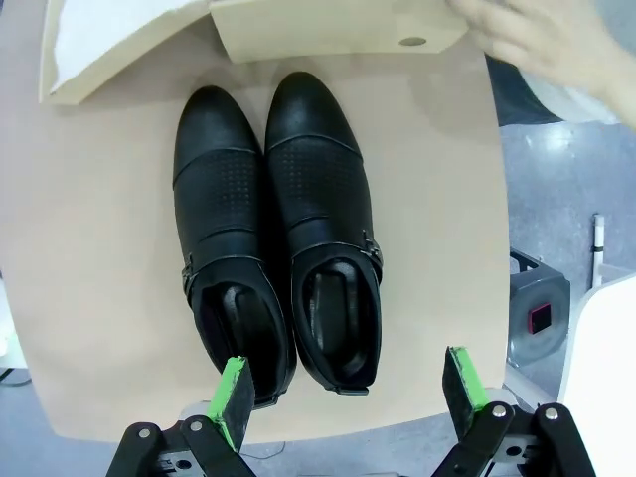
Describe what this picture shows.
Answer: A pair of black shoes sits on a light tan tabletop between two robot grippers with green-edged fingers, with an open box and a person's hand at the top.
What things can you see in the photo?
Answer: A pair of black shoes, an open box, a tabletop, a person's hand, two gripper arms and a grey bin-like object on the floor.
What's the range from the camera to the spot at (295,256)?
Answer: approximately 25 cm
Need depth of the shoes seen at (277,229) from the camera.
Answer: approximately 27 cm
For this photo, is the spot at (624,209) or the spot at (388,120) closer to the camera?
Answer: the spot at (388,120)
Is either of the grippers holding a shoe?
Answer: No, neither gripper is holding one.
